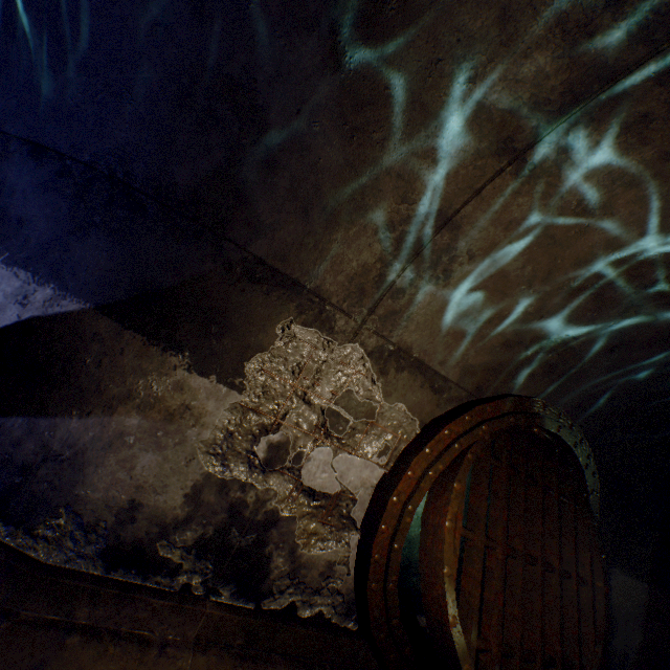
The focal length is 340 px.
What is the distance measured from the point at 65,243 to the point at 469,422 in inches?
143

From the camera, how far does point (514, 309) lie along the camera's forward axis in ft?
9.69

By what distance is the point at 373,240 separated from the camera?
2564mm

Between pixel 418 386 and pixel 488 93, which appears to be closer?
pixel 488 93

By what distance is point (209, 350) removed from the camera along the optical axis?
2.50 metres

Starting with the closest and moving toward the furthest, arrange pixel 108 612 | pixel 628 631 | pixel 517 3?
pixel 517 3
pixel 108 612
pixel 628 631

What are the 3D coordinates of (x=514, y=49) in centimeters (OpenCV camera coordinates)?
(94, -149, 175)

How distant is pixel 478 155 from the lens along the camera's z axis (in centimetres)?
218

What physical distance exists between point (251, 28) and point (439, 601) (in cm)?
405

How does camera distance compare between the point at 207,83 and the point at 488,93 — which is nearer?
the point at 488,93

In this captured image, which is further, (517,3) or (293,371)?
(293,371)

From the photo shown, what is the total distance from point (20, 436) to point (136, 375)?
2.81 ft

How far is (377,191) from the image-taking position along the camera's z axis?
237cm

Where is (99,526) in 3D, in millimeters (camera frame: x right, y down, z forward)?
(-1648, 1340, 2350)

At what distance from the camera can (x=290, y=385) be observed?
2.74m

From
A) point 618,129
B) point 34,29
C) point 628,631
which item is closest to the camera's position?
point 618,129

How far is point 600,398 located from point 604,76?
3.12 m

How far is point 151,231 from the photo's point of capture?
7.93ft

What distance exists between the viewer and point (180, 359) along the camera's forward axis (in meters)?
2.44

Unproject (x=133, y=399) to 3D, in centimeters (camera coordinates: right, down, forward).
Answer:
(-143, 46, 237)

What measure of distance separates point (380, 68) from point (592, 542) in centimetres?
499

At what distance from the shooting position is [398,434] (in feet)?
10.4

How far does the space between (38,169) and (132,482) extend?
2.51m
